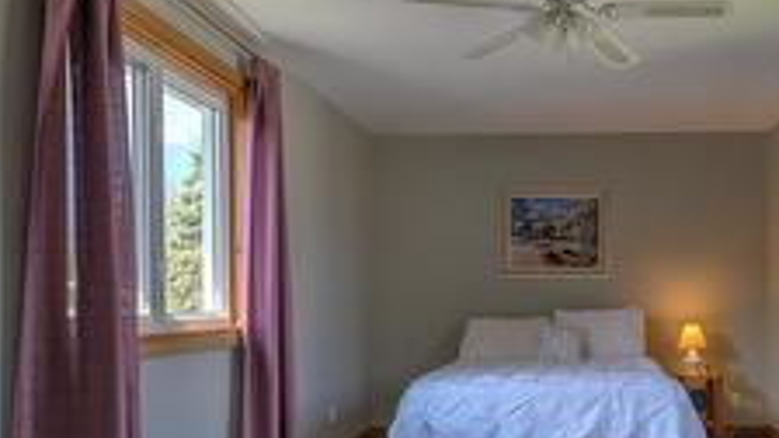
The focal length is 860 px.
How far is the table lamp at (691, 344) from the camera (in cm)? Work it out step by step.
Opposite edges: (692, 320), (692, 376)
Physical size ≈ 39.5 cm
Apparent size = 376 − 320 = 56 px
Depth = focal length × physical size / apparent size = 860 × 39.5 / 56 = 606.6 cm
